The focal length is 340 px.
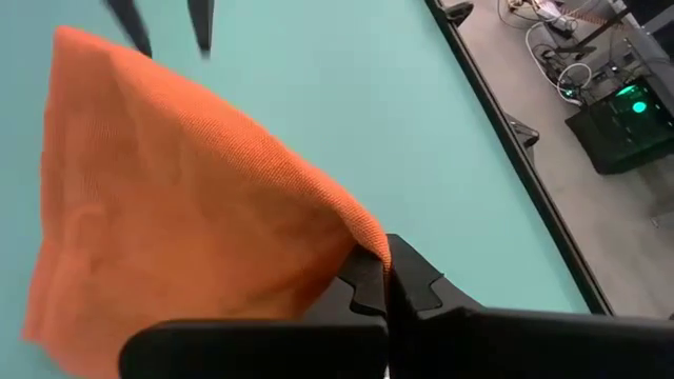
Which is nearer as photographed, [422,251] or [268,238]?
[268,238]

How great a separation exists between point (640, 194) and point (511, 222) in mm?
2620

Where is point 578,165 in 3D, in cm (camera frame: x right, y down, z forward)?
(150.7, -16.2, 213.7)

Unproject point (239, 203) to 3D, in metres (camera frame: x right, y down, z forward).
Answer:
(-0.028, 0.003, 0.095)

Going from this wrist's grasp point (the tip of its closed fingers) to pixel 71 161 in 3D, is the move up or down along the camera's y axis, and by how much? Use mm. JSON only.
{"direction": "up", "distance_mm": 28}

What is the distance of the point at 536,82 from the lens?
2.324 meters

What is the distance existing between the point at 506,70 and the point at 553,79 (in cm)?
46.8

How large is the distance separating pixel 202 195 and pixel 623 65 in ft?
9.656

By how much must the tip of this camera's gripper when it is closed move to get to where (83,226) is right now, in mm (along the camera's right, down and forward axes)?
(-95, -7, 1)

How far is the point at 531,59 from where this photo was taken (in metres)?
2.427

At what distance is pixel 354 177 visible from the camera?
0.373 metres

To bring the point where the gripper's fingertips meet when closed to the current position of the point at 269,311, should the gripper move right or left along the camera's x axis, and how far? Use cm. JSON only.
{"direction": "left", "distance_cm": 3.3}

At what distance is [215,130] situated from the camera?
0.088m

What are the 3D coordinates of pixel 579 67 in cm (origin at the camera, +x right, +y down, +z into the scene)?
(169.7, -87.9, 239.2)

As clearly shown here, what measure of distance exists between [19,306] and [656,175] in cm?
343.1

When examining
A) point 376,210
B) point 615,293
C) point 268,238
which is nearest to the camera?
point 268,238

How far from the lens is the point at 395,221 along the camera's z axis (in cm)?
36.9

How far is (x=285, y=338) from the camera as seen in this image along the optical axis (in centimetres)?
3.4

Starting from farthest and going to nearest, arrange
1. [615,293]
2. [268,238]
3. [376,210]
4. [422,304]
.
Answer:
[615,293] > [376,210] > [268,238] > [422,304]

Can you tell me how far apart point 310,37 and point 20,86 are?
0.297 m

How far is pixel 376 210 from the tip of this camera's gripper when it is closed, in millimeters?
259

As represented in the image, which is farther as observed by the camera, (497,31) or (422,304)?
(497,31)

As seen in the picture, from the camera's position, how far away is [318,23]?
1.485 feet

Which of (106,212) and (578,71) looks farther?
(578,71)

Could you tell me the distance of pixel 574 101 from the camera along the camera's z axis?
2.369 m

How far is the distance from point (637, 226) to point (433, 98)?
95.92 inches

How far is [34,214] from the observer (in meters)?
0.254
